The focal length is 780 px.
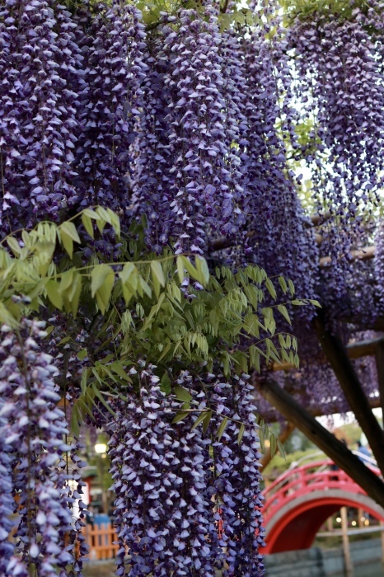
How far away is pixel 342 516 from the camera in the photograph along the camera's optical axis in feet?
78.1

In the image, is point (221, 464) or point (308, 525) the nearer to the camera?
point (221, 464)

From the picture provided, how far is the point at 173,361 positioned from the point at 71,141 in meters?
1.01

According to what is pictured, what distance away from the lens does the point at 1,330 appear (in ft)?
7.26

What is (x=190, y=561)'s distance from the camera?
9.27 ft

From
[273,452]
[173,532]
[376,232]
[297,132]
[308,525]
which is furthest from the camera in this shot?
[308,525]

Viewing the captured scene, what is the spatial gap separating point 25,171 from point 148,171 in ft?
2.29

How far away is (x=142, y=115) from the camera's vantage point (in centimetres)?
354

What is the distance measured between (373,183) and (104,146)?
56.1 inches

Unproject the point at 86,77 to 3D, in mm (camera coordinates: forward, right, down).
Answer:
(3338, -455, -905)

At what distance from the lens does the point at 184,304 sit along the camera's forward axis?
10.2ft

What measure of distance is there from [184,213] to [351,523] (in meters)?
25.5

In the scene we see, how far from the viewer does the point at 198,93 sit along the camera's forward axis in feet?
10.5

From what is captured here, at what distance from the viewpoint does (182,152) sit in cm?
329

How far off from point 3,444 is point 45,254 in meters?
0.57

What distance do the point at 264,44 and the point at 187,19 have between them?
21.9 inches

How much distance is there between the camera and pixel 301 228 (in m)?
5.14

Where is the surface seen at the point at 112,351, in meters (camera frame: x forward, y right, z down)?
(3.50, -0.36, 0.28)

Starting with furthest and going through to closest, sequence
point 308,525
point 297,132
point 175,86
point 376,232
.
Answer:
point 308,525, point 376,232, point 297,132, point 175,86

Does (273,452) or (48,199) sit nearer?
(48,199)

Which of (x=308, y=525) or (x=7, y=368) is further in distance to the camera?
(x=308, y=525)

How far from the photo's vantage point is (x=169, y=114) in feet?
11.2

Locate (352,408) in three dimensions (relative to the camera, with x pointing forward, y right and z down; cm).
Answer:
(661, 136, 102)
